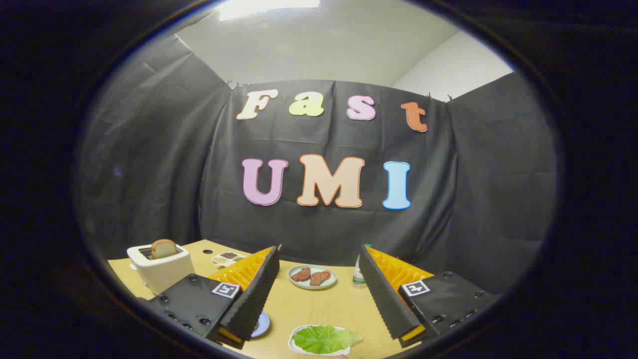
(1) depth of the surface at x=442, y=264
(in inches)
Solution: Estimated at 29.6 in.
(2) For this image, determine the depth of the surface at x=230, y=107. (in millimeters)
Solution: Looks like 1017 mm.
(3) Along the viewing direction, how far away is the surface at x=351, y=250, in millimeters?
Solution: Around 854 mm.
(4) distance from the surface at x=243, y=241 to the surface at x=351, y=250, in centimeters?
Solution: ~67.6 cm
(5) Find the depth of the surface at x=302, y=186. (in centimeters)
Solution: About 91.8 cm.
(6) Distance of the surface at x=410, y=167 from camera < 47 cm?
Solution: no
